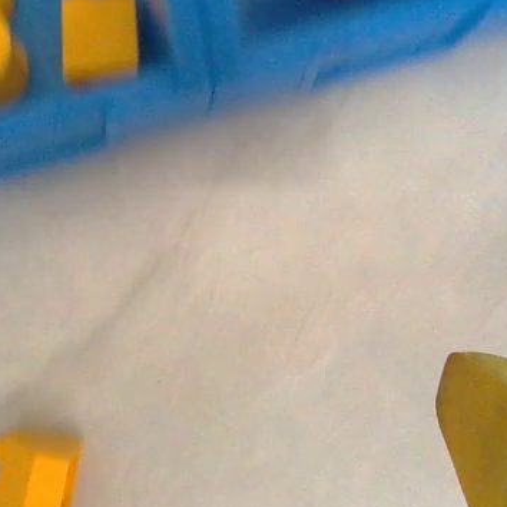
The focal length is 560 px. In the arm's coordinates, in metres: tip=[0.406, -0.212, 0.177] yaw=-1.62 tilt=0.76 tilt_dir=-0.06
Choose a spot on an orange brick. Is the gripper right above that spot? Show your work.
Orange brick: pixel (30, 473)
Spot straight below the gripper: (171, 363)
Offset right in the picture ≈ -0.051 m
Offset up in the picture ≈ -0.037 m
Picture right, in the arm's axes = (cos(yaw), sin(yaw)) = (cos(-1.62), sin(-1.62)) = (-0.049, -0.999)
Picture up, in the arm's axes = (-sin(yaw), cos(yaw)) = (0.999, -0.049)
Move = offset right × picture right + offset up × picture up = -0.051 × (-0.049, -0.999) + (-0.037) × (0.999, -0.049) = (-0.034, 0.053) m
New position = tip + move = (0.406, -0.212) + (-0.034, 0.053) = (0.372, -0.159) m
Distance to move = √((-0.034)² + 0.053²) = 0.063 m
Lined up (within 0.02 m)? 0.063 ≥ 0.02, so no
